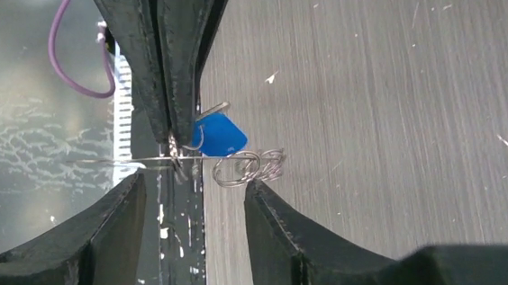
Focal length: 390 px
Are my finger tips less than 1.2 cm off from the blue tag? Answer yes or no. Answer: no
